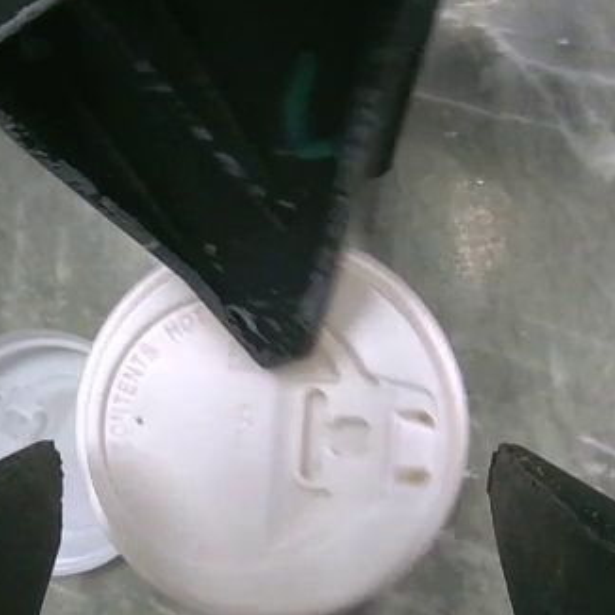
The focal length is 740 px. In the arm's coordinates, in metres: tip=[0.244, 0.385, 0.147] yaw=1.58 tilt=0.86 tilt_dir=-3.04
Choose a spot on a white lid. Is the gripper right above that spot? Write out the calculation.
White lid: at (265, 495)
Going straight down, the gripper lands at: (280, 456)
Gap right in the image ≈ -0.003 m
Gap up in the image ≈ -0.008 m
Image right, in the arm's axes = (cos(yaw), sin(yaw)) = (cos(1.58), sin(1.58)) = (-0.009, 1.000)
Image up, in the arm's axes = (-sin(yaw), cos(yaw)) = (-1.000, -0.009)
Move = gap right * image right + gap up * image up = -0.003 * (-0.009, 1.000) + (-0.008) * (-1.000, -0.009) = (0.008, -0.003) m
Target = tip + move = (0.244, 0.385) + (0.008, -0.003) = (0.252, 0.382) m
Distance to move = sqrt(0.008^2 + (-0.003)^2) = 0.009 m
Lined up (within 0.02 m)? 0.009 < 0.02, so yes
